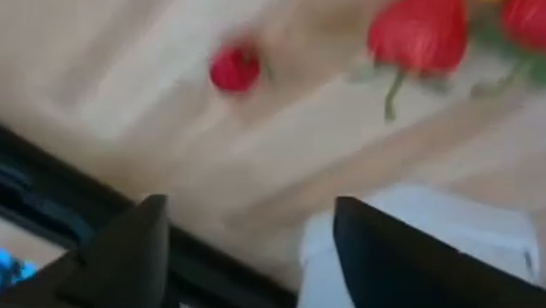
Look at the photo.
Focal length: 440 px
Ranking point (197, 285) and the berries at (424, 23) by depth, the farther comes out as point (197, 285).
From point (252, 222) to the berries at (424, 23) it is 18 centimetres.
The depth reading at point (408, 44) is 15 centimetres.
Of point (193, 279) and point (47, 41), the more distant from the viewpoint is point (193, 279).
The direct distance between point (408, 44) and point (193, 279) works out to 24 centimetres.
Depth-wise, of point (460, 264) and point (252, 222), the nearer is point (460, 264).
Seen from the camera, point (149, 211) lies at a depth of 9 centimetres.
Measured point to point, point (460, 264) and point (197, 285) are 28 centimetres apart.
